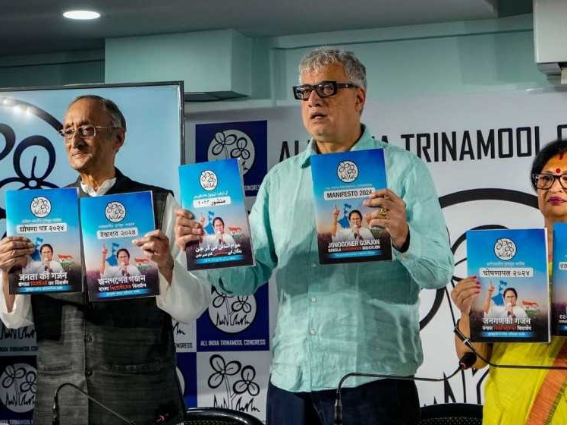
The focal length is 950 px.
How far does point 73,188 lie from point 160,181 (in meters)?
1.07

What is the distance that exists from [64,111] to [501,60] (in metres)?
2.04

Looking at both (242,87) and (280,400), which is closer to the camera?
(280,400)

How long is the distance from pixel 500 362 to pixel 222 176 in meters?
0.85

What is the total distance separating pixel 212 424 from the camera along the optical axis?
297cm

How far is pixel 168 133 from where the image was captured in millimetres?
3693

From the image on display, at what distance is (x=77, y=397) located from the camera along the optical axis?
8.87 feet

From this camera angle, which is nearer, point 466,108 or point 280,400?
point 280,400

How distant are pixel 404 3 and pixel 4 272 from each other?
227cm

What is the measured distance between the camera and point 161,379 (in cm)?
272

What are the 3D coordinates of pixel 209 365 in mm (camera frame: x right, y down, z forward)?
(-367, 763, 4741)

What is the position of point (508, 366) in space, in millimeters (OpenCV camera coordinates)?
(520, 355, 2162)

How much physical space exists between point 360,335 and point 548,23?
218cm

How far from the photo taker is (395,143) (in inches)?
175

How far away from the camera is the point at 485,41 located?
177 inches

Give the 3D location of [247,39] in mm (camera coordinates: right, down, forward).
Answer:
(-179, -868, 4768)

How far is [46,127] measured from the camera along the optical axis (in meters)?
3.85

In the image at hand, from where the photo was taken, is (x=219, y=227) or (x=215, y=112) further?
(x=215, y=112)

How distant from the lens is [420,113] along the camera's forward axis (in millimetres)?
4486

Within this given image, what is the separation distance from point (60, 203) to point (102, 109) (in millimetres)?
351

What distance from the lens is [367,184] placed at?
7.50 ft
